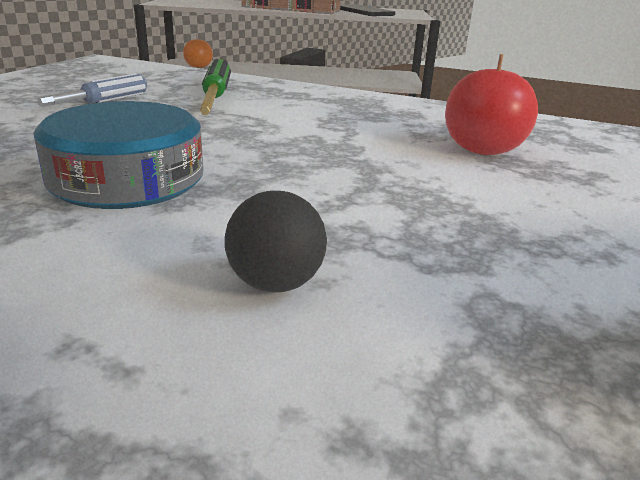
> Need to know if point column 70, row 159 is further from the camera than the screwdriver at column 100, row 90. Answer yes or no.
No
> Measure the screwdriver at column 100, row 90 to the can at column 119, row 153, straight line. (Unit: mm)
213
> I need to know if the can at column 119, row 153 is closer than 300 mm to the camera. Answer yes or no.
Yes
